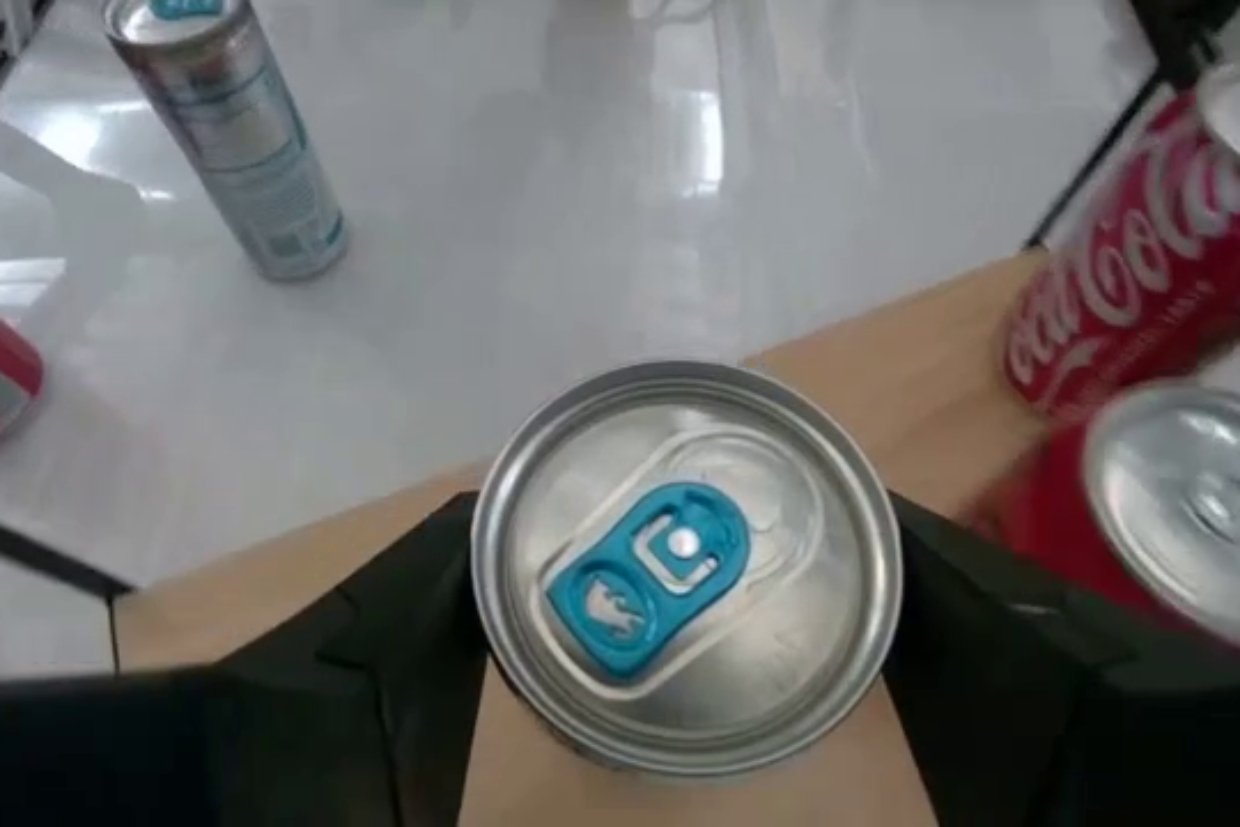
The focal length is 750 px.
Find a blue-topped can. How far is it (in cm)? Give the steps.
Position in the image: (687, 531)
Endpoints: (474, 569), (899, 569)
Size in pixels = 899 - 474 = 425 px
Physical size ≈ 5.0 cm
Distance from the camera = focal length * physical size / size in pixels = 750 * 5.0 / 425 = 8.8 cm
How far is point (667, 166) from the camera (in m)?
0.424
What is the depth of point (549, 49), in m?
0.475
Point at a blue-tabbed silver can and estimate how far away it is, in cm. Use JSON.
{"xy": [191, 47], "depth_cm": 27.2}
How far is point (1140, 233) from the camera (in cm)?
21.6
